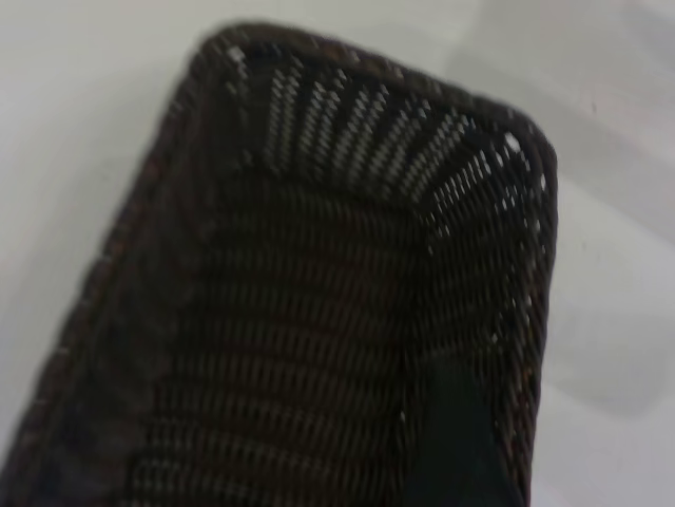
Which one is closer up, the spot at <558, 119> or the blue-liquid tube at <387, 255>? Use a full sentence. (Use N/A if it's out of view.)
N/A
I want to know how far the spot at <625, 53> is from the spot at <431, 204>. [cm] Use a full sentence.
Between the spot at <625, 53> and the spot at <431, 204>, the distance is 27.3 cm.
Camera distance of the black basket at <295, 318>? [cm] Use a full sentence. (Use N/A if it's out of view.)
From the viewpoint of this photo, the black basket at <295, 318> is 38.7 cm away.
